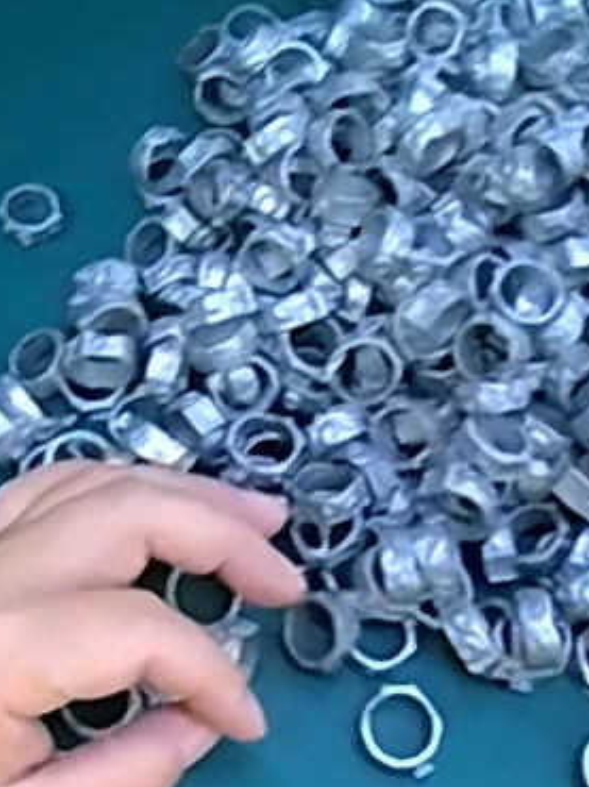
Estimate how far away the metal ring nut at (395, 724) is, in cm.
32.9
